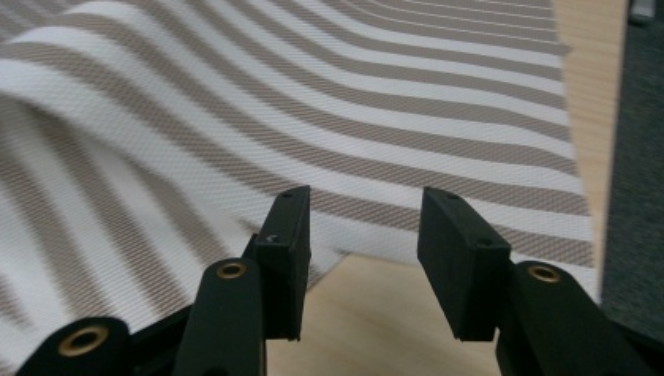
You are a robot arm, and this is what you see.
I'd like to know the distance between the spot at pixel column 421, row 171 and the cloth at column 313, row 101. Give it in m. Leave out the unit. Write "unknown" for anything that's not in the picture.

0.073

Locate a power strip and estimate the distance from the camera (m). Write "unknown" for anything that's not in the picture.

unknown

